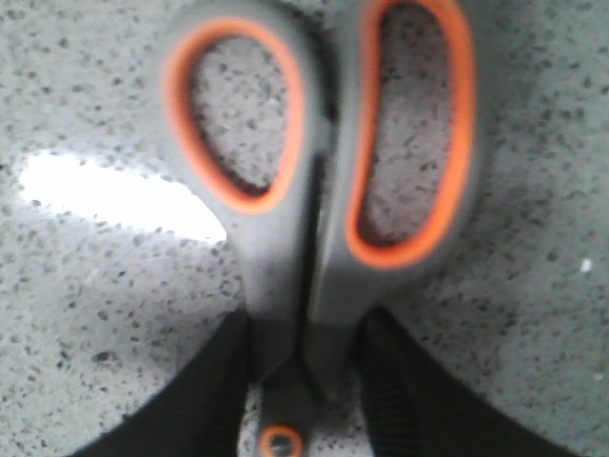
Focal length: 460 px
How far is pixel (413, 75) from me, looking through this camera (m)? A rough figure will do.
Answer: 0.11 meters.
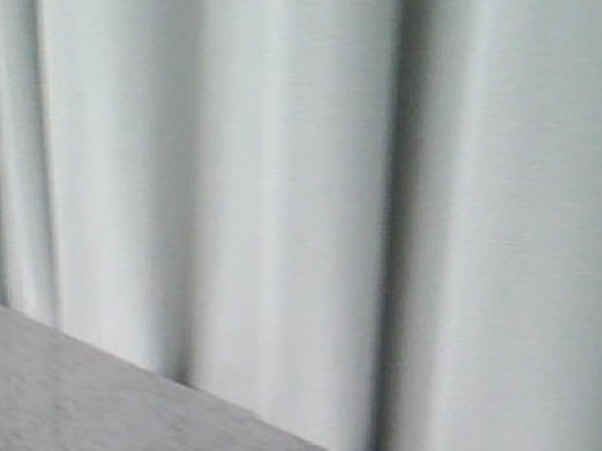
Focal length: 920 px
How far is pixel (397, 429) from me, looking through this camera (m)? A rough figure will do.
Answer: 0.53 meters.
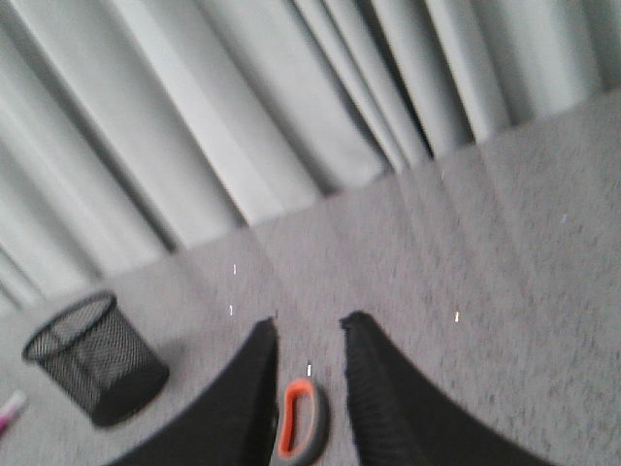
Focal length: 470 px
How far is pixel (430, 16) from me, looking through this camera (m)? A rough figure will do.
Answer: 0.62 meters.
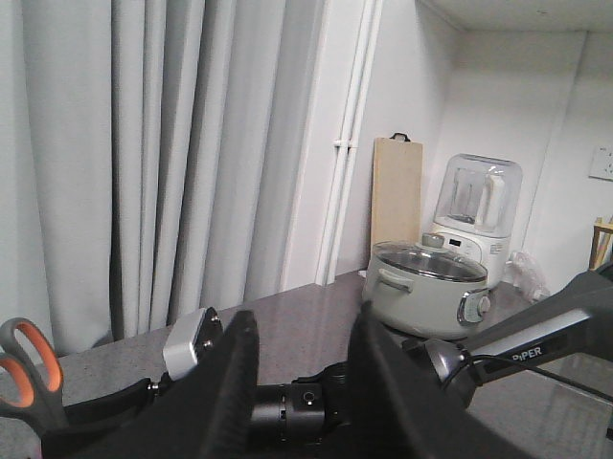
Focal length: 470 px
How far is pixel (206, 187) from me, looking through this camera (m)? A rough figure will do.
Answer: 0.83 meters.
